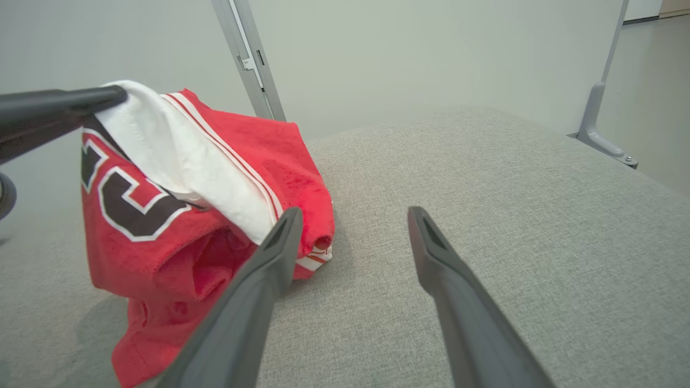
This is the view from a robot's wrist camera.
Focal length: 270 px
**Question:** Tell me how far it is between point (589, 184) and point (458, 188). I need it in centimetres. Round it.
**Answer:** 13 cm

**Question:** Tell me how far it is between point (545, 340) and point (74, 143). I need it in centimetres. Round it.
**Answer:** 97 cm

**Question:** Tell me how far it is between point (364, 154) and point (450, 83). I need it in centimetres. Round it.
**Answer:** 48 cm

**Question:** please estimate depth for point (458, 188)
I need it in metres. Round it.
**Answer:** 0.29 m

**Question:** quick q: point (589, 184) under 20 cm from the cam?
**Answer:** no

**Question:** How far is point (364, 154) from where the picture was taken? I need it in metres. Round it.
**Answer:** 0.38 m

